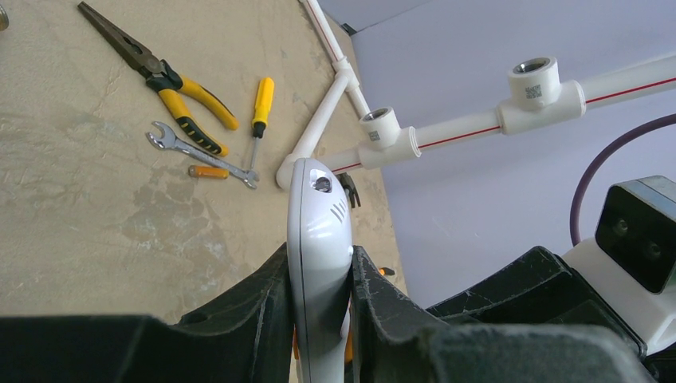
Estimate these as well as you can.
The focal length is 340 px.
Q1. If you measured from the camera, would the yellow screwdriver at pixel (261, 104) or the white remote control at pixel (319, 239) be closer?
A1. white remote control

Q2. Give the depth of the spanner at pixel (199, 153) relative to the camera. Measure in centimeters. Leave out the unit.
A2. 33.4

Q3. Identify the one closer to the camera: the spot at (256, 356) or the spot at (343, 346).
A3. spot at (256, 356)

